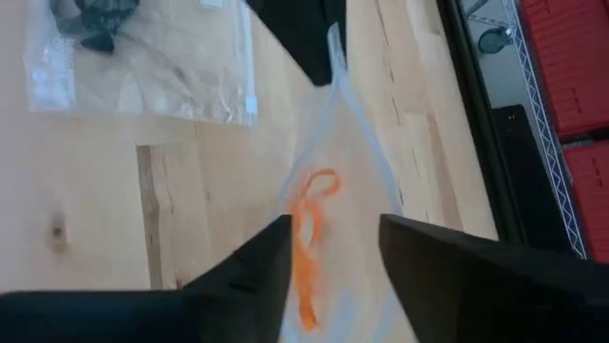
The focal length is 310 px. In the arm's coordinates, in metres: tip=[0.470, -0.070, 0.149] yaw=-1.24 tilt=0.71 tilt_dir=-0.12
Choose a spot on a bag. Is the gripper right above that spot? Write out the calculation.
Bag: pixel (127, 57)
Spot straight below the gripper: (252, 243)
Error right in the picture ≈ -0.107 m
Error up in the picture ≈ 0.137 m
Picture right, in the arm's axes = (cos(yaw), sin(yaw)) = (cos(-1.24), sin(-1.24)) = (0.325, -0.946)
Picture up, in the arm's axes = (-sin(yaw), cos(yaw)) = (0.946, 0.325)
Move = error right · picture right + error up · picture up = -0.107 · (0.325, -0.946) + 0.137 · (0.946, 0.325) = (0.095, 0.146) m
New position = tip + move = (0.470, -0.070) + (0.095, 0.146) = (0.565, 0.076) m
Distance to move = √(0.095² + 0.146²) = 0.174 m
Lined up (within 0.02 m)? 0.174 ≥ 0.02, so no
